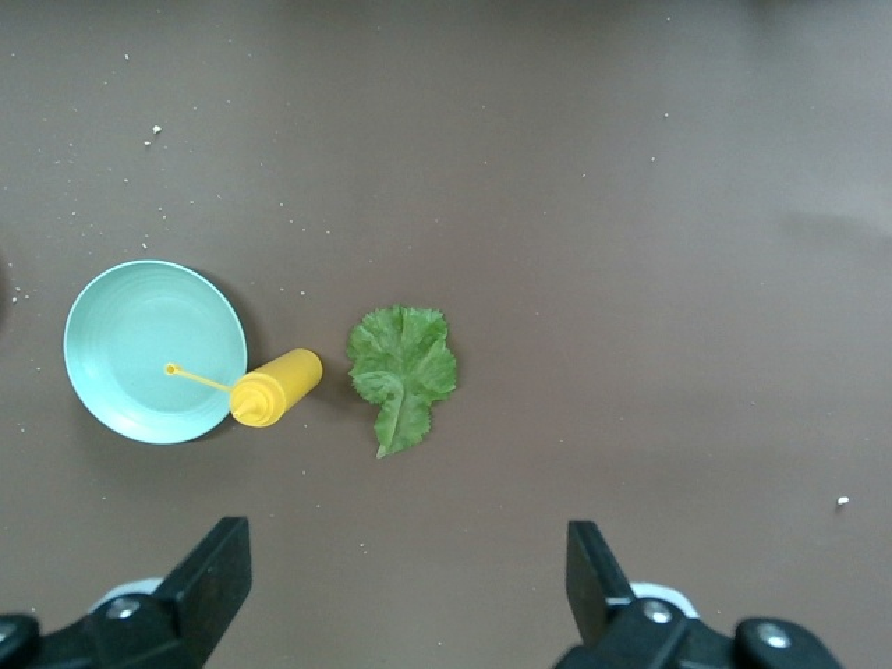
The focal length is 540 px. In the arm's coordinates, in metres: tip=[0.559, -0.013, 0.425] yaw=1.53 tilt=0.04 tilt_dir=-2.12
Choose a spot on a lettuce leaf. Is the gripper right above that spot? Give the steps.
Lettuce leaf: pixel (404, 361)
Spot straight below the gripper: (449, 355)
Gap right in the image ≈ -0.048 m
Gap up in the image ≈ -0.007 m
Image right, in the arm's axes = (cos(yaw), sin(yaw)) = (cos(1.53), sin(1.53)) = (0.041, 0.999)
Image up, in the arm's axes = (-sin(yaw), cos(yaw)) = (-0.999, 0.041)
Move = gap right * image right + gap up * image up = -0.048 * (0.041, 0.999) + (-0.007) * (-0.999, 0.041) = (0.005, -0.048) m
Goal = tip + move = (0.559, -0.013) + (0.005, -0.048) = (0.564, -0.061) m
Distance to move = sqrt(0.005^2 + (-0.048)^2) = 0.048 m
Lined up (within 0.02 m)? 0.048 >= 0.02, so no
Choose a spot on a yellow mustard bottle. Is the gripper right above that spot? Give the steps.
Yellow mustard bottle: pixel (268, 390)
Spot straight below the gripper: (449, 355)
Gap right in the image ≈ -0.149 m
Gap up in the image ≈ -0.012 m
Image right, in the arm's axes = (cos(yaw), sin(yaw)) = (cos(1.53), sin(1.53)) = (0.041, 0.999)
Image up, in the arm's axes = (-sin(yaw), cos(yaw)) = (-0.999, 0.041)
Move = gap right * image right + gap up * image up = -0.149 * (0.041, 0.999) + (-0.012) * (-0.999, 0.041) = (0.006, -0.149) m
Goal = tip + move = (0.559, -0.013) + (0.006, -0.149) = (0.565, -0.162) m
Distance to move = sqrt(0.006^2 + (-0.149)^2) = 0.149 m
Lined up (within 0.02 m)? 0.149 >= 0.02, so no
